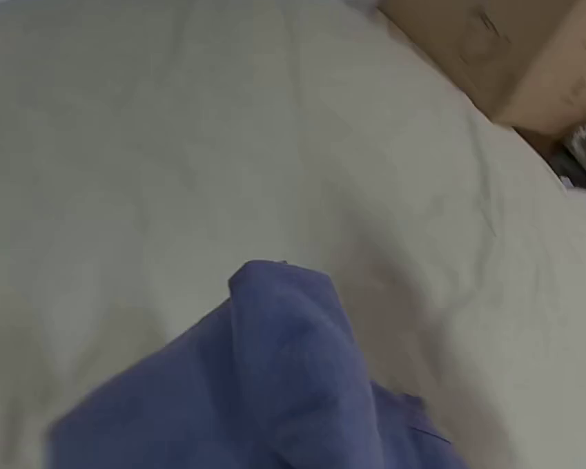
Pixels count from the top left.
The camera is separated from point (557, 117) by 0.68 meters.
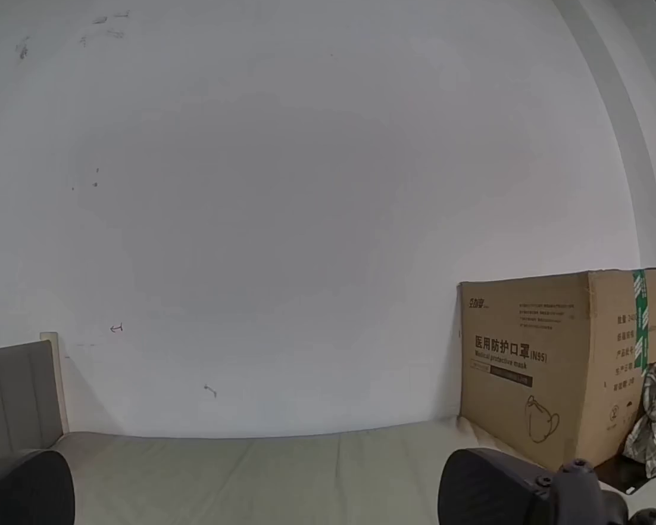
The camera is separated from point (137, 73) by 1.13 meters.
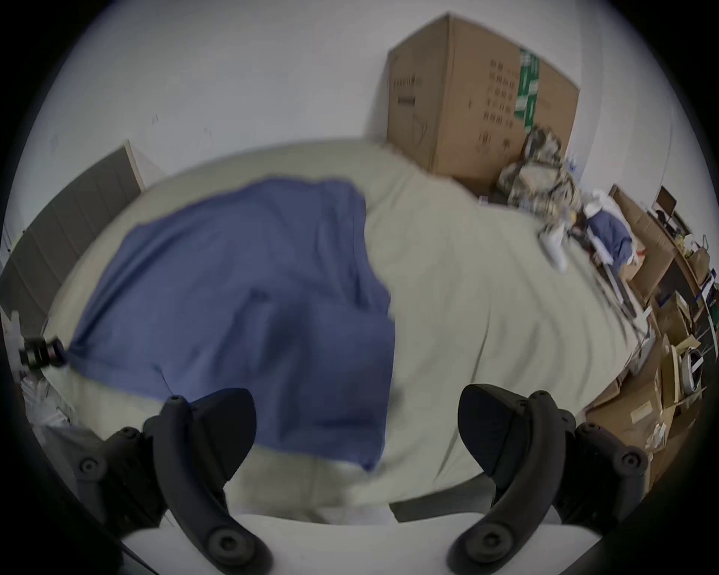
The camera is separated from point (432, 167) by 0.51 meters.
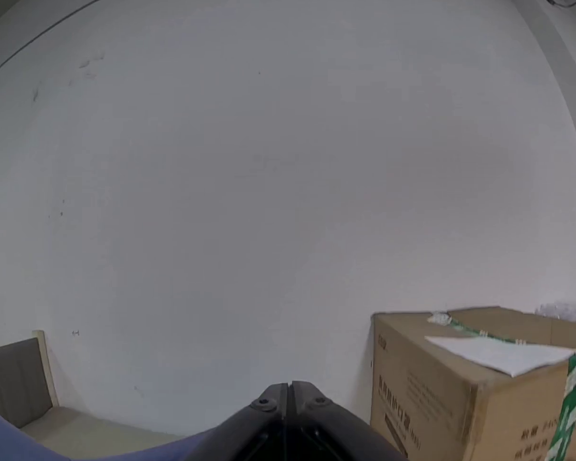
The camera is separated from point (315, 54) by 1.00 meters.
